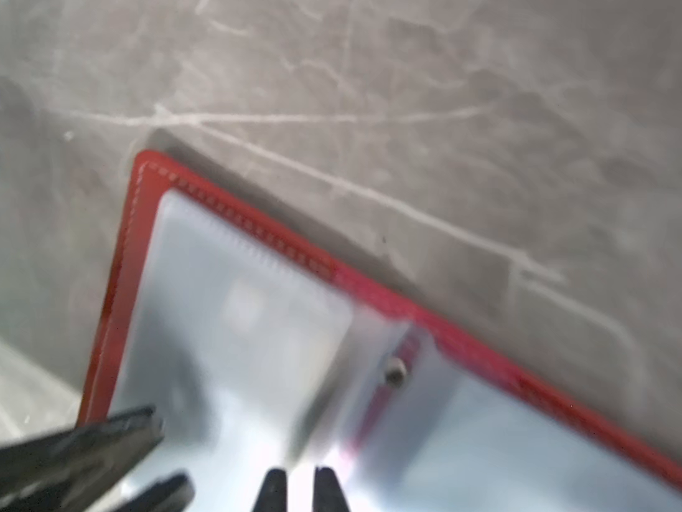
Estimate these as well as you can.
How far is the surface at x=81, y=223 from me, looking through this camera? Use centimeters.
12.1
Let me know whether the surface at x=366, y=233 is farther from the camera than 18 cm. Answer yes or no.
No
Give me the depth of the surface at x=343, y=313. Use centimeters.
10.2
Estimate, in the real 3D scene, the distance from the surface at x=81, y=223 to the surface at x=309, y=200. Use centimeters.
7.7
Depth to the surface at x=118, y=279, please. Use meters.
0.122
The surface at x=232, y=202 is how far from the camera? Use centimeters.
10.4
